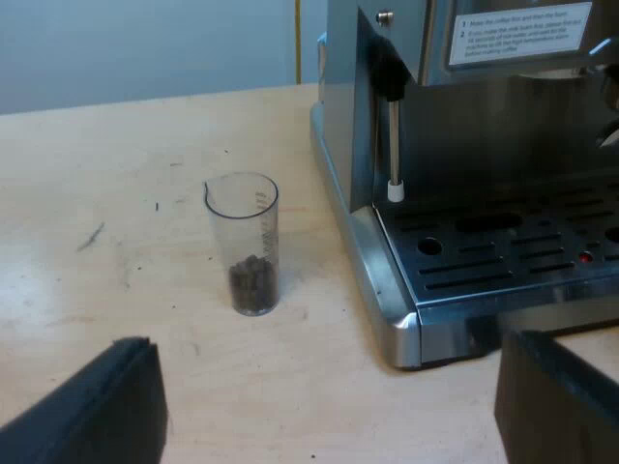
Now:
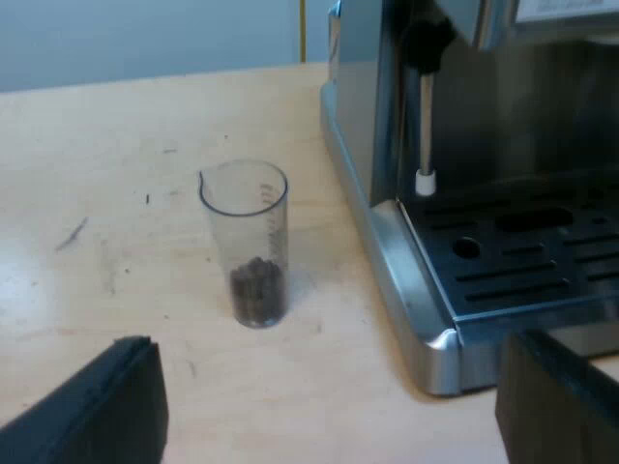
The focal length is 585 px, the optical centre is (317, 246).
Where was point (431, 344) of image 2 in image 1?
[397, 325]
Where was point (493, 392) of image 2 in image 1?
[452, 368]
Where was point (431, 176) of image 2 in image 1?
[400, 186]
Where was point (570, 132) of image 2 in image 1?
[519, 149]
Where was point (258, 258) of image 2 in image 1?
[253, 256]
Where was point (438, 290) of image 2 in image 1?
[404, 281]
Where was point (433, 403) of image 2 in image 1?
[400, 376]
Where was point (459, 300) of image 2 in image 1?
[421, 289]
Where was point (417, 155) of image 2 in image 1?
[388, 168]
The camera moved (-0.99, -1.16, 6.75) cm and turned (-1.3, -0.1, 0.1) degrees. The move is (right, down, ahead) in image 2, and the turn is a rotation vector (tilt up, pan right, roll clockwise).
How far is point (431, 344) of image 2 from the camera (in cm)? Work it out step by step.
In image 1: (397, 325)
Lens distortion: small
Without the rotation = (397, 325) rotated by (1.3, 0.1, -0.1) degrees = (398, 311)
Shift in x = 398 - 431 = -33 px
Pixels from centre = 398 - 317 = 81 px
Depth = (focal length * move right - pixels from centre * move ahead) / shift = (585 * (-0.99) - 81 * 6.75) / (-33) = (-579.15 - 546.75) / (-33) = -1125.9 / (-33) = 34.1 cm
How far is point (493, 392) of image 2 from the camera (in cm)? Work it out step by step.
In image 1: (452, 368)
Lens distortion: small
Without the rotation = (452, 368) rotated by (1.3, 0.1, -0.1) degrees = (453, 354)
Shift in x = 453 - 493 = -40 px
Pixels from centre = 453 - 317 = 136 px
Depth = (focal length * move right - pixels from centre * move ahead) / shift = (585 * (-0.99) - 136 * 6.75) / (-40) = (-579.15 - 918) / (-40) = -1497.15 / (-40) = 37.4 cm
